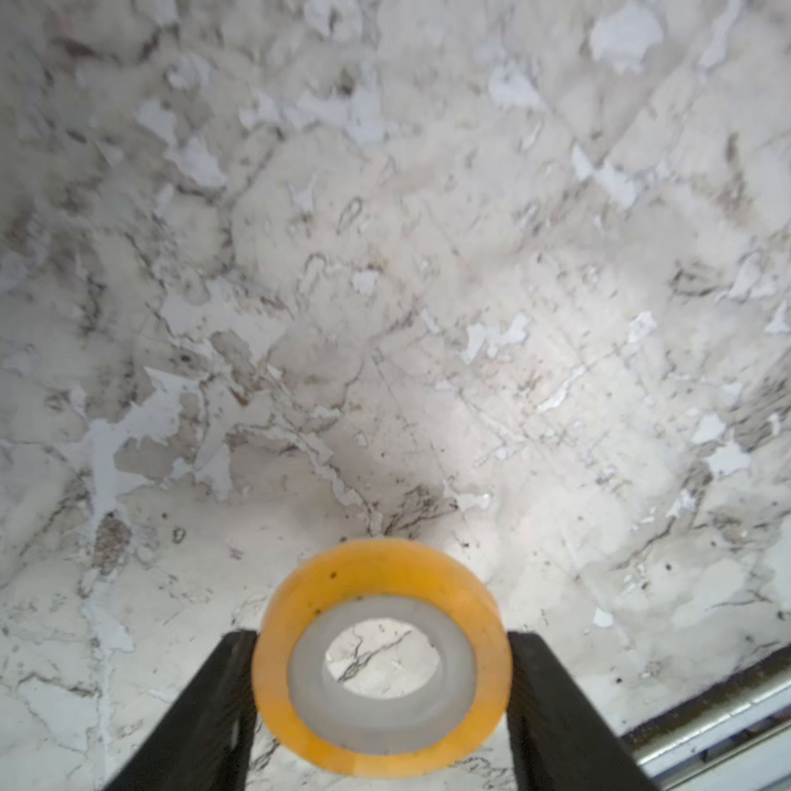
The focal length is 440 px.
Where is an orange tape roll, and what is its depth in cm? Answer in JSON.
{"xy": [381, 578], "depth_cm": 8.1}
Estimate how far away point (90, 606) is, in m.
0.132
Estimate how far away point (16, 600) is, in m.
0.131
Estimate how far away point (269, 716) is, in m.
0.086
